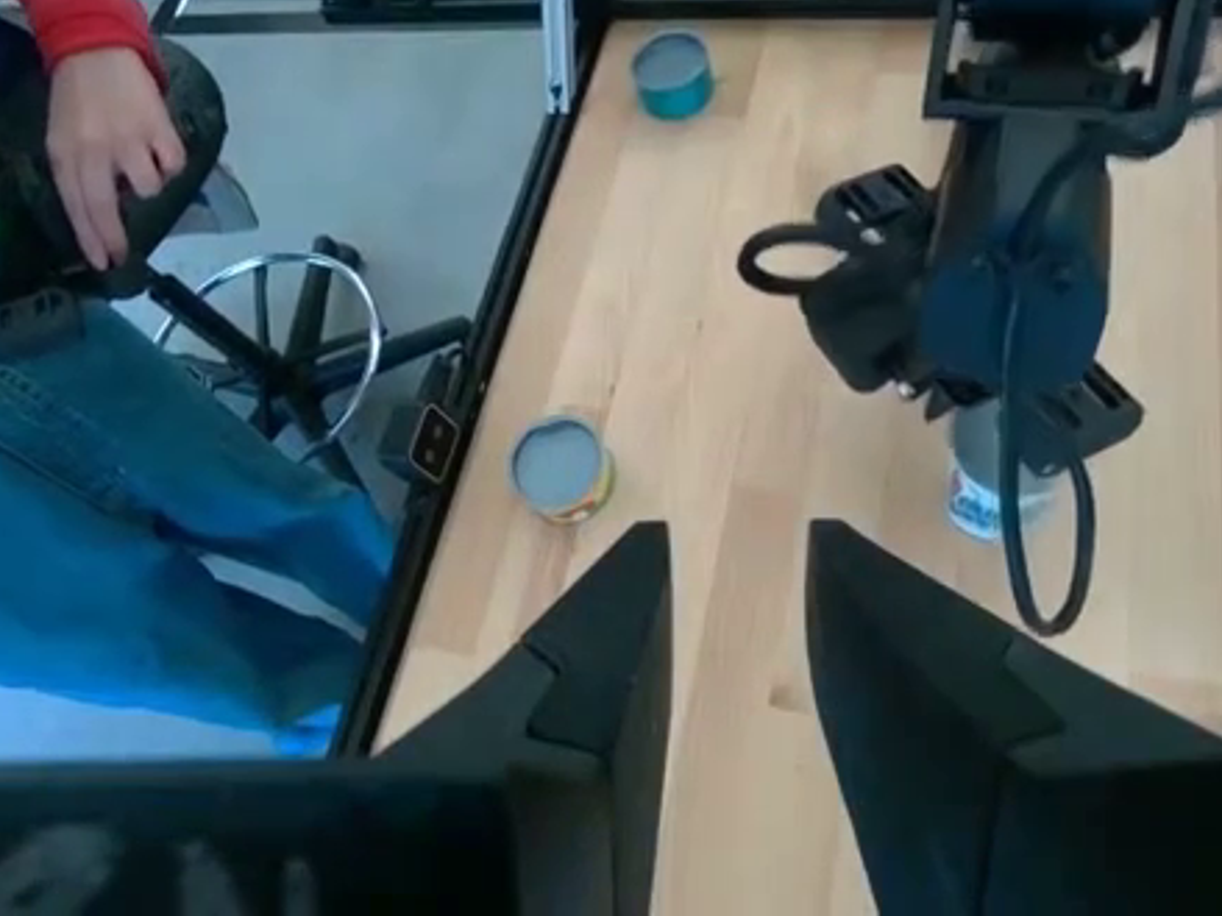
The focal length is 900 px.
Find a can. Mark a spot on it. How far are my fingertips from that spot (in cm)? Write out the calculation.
Where the fingertips would meet: pixel (745, 559), depth: about 10.9 cm
Can: pixel (563, 469), depth: about 57.9 cm
Forward = object depth - fingertip depth = 57.9 - 10.9 = 47.0 cm
Right of the fingertips: about -7.1 cm
Down from the fingertips: about 2.2 cm
Straight-line distance = sqrt(forward^2 + right^2 + down^2) = sqrt(47.0^2 + (-7.1)^2 + 2.2^2) = 47.6 cm
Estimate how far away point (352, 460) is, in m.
1.575
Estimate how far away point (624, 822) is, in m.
0.063
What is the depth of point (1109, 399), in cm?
37.1
